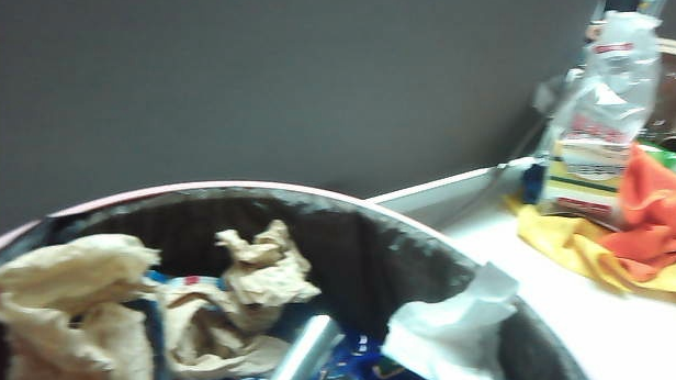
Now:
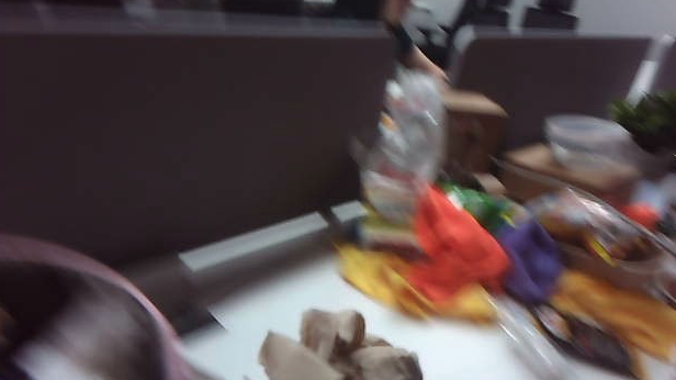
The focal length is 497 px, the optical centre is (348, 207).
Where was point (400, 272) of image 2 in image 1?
[592, 240]
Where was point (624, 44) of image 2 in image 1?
out of view
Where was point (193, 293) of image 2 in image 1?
hidden
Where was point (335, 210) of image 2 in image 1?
[505, 166]
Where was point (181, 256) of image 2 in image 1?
hidden
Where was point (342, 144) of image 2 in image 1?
[530, 90]
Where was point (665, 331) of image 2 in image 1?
out of view
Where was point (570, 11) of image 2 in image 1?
out of view
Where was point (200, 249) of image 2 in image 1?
[374, 195]
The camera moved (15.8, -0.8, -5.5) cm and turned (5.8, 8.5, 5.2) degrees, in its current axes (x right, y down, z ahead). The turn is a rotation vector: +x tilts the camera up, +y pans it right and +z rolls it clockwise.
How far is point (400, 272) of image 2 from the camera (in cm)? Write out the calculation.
Match in image 1: (592, 240)
Lens distortion: small
With the camera's turn undone = (592, 240) rotated by (-5.8, -8.5, -5.2) degrees = (512, 270)
Parallax in x = 512 - 400 = 112 px
Pixels from centre = 512 - 348 = 164 px
Depth = (focal length * move right - pixels from centre * move ahead) / parallax = (497 * 15.8 - 164 * (-5.5)) / 112 = (7852.6 - (-902)) / 112 = 8754.6 / 112 = 78.2 cm
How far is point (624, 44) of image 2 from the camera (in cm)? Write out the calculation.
Match in image 1: out of view, so can't triangulate
Depth by eye ≈ 132.6 cm
